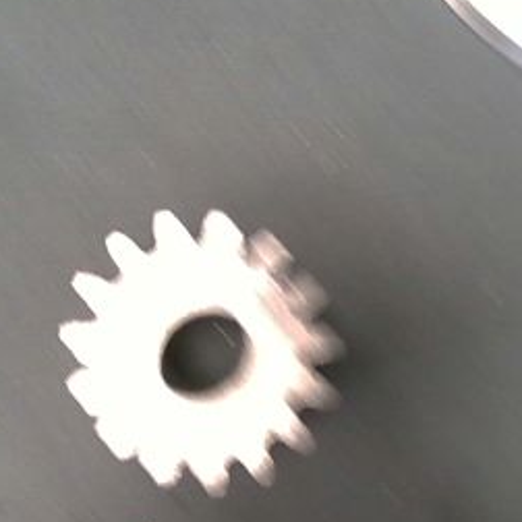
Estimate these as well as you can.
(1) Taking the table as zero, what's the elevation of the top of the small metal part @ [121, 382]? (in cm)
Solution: about 1.8 cm
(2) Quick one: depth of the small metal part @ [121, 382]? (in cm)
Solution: about 12.8 cm
